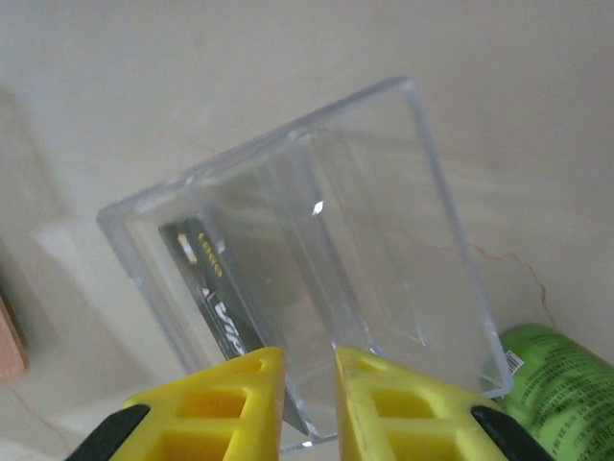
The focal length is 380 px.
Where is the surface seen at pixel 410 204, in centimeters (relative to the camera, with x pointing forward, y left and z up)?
(16.7, -4.6, 1.2)

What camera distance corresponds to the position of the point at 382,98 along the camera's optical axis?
0.519ft

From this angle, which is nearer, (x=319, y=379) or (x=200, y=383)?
(x=200, y=383)

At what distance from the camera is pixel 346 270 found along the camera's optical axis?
0.559 feet

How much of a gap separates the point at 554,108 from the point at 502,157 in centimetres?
3.0

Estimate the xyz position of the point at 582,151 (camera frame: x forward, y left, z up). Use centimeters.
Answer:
(16.8, -12.5, 3.6)

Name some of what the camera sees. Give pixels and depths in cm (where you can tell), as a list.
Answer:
- clear wall (384,241)
- credit card (216,289): 16.7 cm

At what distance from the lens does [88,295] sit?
0.167 metres

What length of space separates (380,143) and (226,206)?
0.233ft

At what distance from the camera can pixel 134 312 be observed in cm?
17.0

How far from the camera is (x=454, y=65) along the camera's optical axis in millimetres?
157

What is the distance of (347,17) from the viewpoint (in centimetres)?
15.1

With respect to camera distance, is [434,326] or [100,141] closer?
[100,141]

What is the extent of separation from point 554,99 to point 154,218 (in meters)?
0.181

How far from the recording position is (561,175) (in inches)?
6.67

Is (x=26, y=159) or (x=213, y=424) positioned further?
(x=26, y=159)

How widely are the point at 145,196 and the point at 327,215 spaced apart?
0.078m

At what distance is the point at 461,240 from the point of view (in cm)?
17.3
